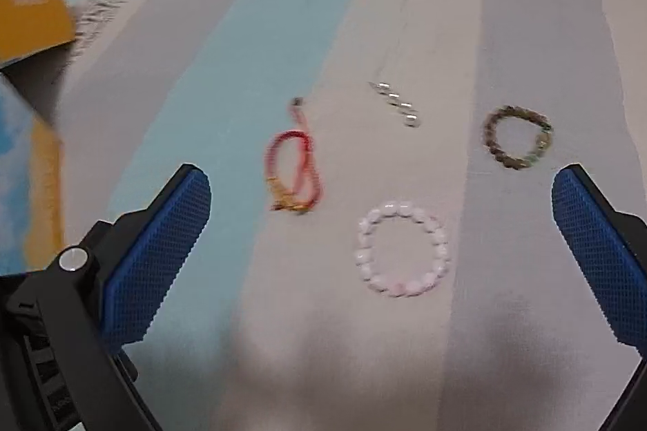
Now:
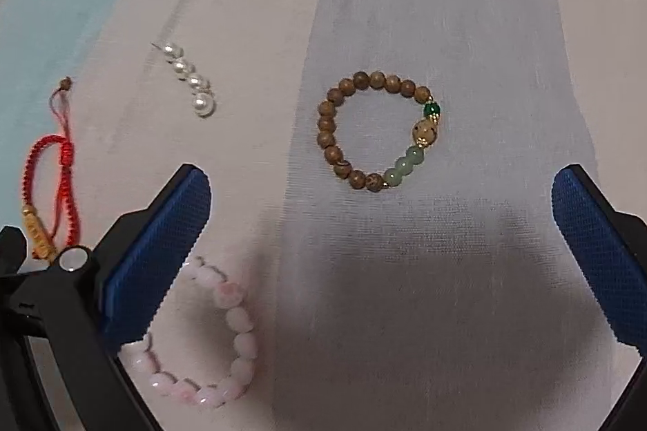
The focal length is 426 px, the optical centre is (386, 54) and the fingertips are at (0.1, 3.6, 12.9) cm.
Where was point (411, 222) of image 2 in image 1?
[537, 187]
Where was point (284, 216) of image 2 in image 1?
[466, 180]
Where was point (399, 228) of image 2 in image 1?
[530, 189]
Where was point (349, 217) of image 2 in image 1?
[502, 183]
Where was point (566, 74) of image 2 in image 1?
[623, 119]
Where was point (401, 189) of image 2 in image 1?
[531, 169]
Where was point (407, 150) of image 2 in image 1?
[533, 149]
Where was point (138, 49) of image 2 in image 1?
[356, 84]
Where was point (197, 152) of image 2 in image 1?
[409, 146]
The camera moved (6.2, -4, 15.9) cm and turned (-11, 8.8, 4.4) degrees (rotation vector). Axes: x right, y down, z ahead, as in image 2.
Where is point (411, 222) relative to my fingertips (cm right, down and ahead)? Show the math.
Match in image 1: (537, 187)
Lens distortion: significant, but it mostly cancels in the depth
Without the rotation = (537, 187) rotated by (11, -8.8, -4.4) degrees = (468, 89)
Parallax in y = 89 - 222 = -133 px
Pixels from centre = 89 - 54 = 35 px
Depth = (focal length * move down - pixels from centre * move ahead) / parallax = (426 * (-4) - 35 * 15.9) / (-133) = (-1704 - 556.5) / (-133) = -2260.5 / (-133) = 17.0 cm
Right of the camera ~ 1.1 cm
Down from the camera ~ 7.1 cm
Offset = (right, down, depth) - fingertips = (1.1, 7.1, 17.0) - (0.1, 3.6, 12.9) = (1.0, 3.5, 4.1) cm
Between the fingers? no
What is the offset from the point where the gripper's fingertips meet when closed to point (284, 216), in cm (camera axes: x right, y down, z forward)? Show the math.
Match in image 1: (466, 180)
Lens distortion: significant, but it mostly cancels in the depth
Without the rotation = (466, 180) rotated by (11, -8.8, -4.4) degrees = (404, 90)
Parallax in y = 90 - 216 = -126 px
Pixels from centre = 90 - 54 = 36 px
Depth = (focal length * move down - pixels from centre * move ahead) / parallax = (426 * (-4) - 36 * 15.9) / (-126) = (-1704 - 572.4) / (-126) = -2276.4 / (-126) = 18.1 cm
Right of the camera ~ -4.7 cm
Down from the camera ~ 7.4 cm
Offset = (right, down, depth) - fingertips = (-4.7, 7.4, 18.1) - (0.1, 3.6, 12.9) = (-4.8, 3.8, 5.2) cm
Between the fingers? no
